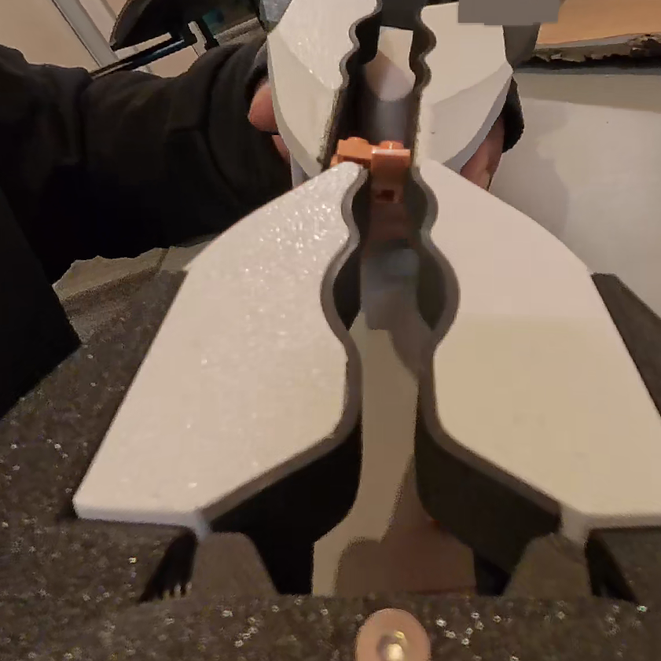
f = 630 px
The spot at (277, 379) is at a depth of 3.2 inches.
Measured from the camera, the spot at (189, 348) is 3.4 inches away.
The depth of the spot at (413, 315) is 10.2 inches.
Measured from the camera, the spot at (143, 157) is 13.6 inches away.
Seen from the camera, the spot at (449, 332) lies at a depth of 3.4 inches.
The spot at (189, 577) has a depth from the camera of 2.6 inches.
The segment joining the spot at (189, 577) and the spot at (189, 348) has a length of 1.1 inches.
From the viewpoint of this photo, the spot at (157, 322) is 3.5 inches away.
